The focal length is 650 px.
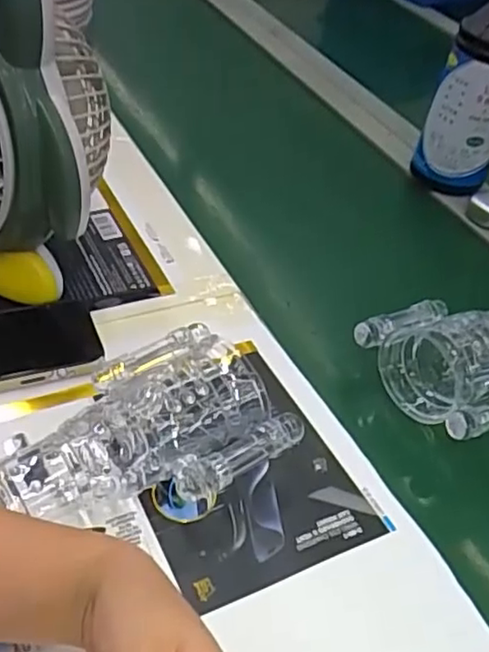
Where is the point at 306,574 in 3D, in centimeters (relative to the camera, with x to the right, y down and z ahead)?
(3.9, 15.4, 39.9)

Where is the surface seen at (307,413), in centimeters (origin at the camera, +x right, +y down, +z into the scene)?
(4.7, 6.6, 48.9)

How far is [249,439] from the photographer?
42.0cm

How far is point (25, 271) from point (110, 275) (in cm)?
8.1

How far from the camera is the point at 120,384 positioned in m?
0.438

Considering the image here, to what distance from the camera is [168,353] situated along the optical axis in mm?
461

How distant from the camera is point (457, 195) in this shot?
30.39 inches

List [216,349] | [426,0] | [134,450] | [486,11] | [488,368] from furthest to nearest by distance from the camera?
1. [426,0]
2. [486,11]
3. [488,368]
4. [216,349]
5. [134,450]

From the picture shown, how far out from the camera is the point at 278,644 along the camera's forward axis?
0.376 m

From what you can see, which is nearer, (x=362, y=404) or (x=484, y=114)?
(x=362, y=404)

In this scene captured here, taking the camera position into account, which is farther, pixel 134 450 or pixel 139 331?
pixel 139 331

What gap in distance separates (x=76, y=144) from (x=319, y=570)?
0.344 m

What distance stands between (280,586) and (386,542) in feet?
0.256

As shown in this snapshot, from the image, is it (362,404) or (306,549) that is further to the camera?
(362,404)

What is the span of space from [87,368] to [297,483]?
0.587 ft

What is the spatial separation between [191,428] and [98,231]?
0.975 feet

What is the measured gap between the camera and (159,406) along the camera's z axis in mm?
404

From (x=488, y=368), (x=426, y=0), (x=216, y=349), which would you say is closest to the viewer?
(x=216, y=349)

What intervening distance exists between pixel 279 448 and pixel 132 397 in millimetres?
102

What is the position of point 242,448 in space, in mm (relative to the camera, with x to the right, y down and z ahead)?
(-2, 79, 417)

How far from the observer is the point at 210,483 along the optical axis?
40.7cm

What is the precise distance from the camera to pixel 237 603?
0.384 metres

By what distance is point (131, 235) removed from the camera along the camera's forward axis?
641 mm
